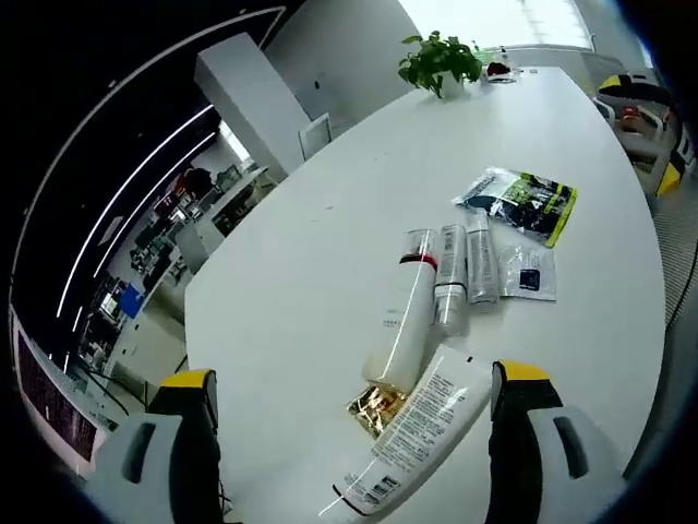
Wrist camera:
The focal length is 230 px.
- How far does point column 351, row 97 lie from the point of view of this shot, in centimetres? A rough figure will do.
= 255
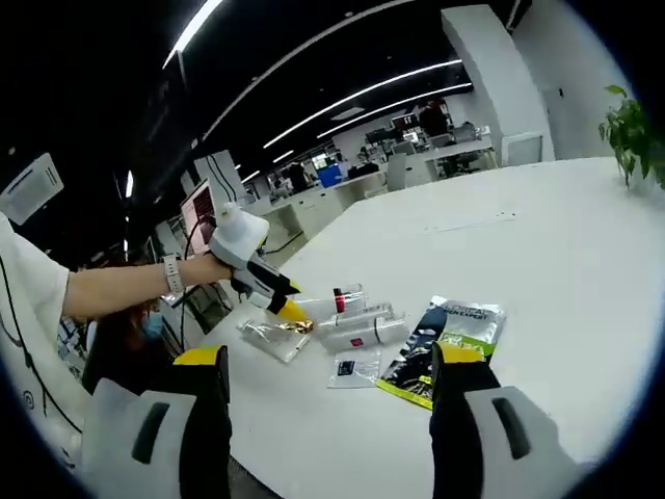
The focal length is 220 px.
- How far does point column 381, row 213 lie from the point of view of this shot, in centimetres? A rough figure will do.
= 82
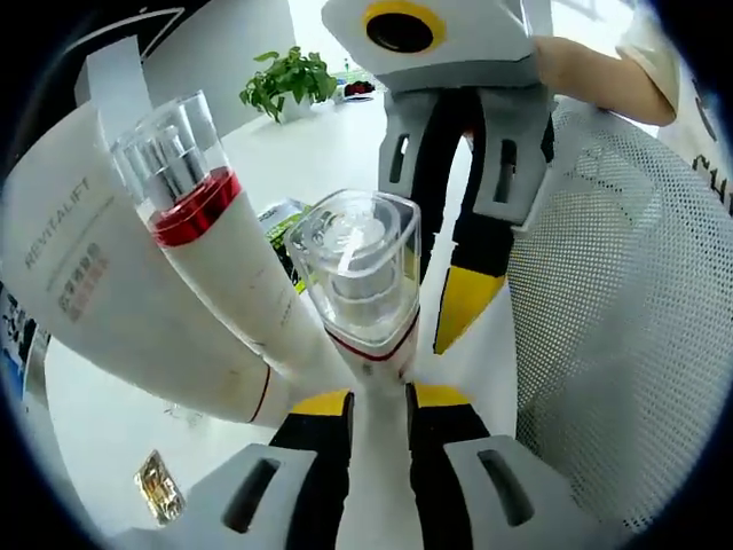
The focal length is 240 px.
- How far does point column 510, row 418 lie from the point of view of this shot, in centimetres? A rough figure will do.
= 11
